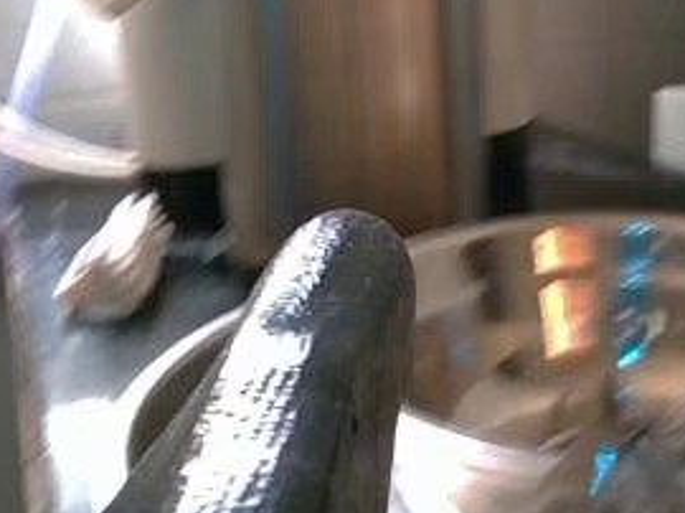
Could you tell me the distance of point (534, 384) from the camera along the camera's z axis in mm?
260

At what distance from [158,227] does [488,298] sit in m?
0.216

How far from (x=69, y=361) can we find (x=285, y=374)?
28.7 cm

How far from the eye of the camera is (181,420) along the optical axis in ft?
0.224

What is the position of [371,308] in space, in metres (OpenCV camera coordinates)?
(0.002, 0.004, 0.081)

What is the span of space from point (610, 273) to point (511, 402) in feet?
0.152

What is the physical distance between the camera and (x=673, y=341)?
0.843ft

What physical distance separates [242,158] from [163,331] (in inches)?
3.28

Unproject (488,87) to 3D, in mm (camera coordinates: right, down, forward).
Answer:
(63, -72, 428)

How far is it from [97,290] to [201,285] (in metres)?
0.046

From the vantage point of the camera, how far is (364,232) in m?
0.094

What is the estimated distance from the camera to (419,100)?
0.416 m

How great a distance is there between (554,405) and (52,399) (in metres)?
0.154

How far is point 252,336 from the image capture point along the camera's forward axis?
2.90 inches

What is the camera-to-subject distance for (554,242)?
0.276 m

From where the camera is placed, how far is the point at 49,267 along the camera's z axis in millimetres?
428

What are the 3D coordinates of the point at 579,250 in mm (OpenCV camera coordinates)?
(65, -2, 274)

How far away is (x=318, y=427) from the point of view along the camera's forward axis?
6.6cm
